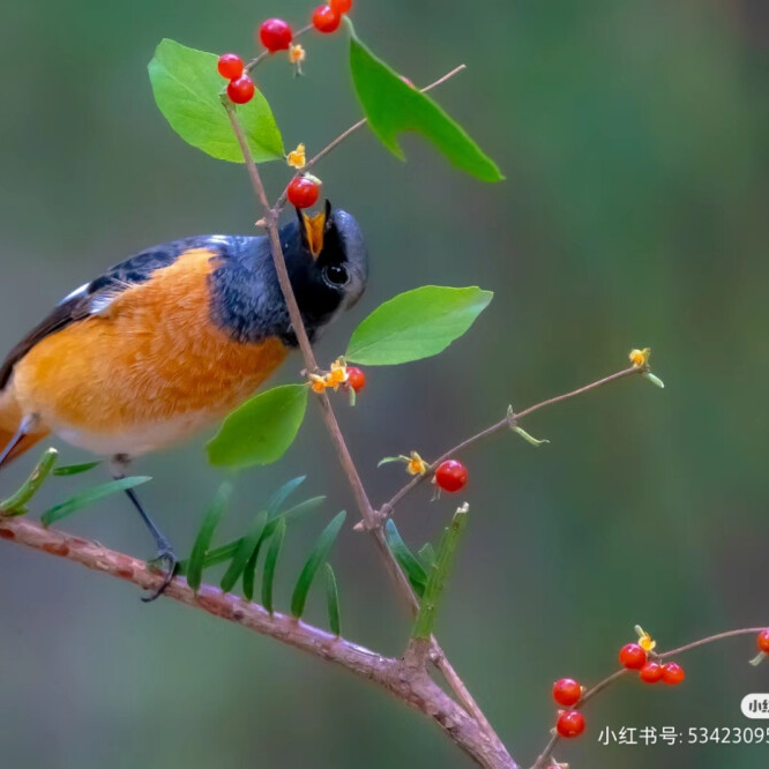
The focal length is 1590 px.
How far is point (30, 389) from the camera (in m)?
0.496
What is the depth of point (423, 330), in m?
0.329
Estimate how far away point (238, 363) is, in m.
0.471
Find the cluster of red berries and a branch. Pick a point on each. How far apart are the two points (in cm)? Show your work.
Cluster of red berries: pixel (646, 673), depth ≈ 35.0 cm
Branch: pixel (341, 446), depth ≈ 32.7 cm
Gap across the image ≈ 8.5 cm
Depth gap = 35.0 - 32.7 = 2.3 cm
Total distance = √(gap across the image² + depth gap²) = √(8.5² + 2.3²) = 8.8 cm
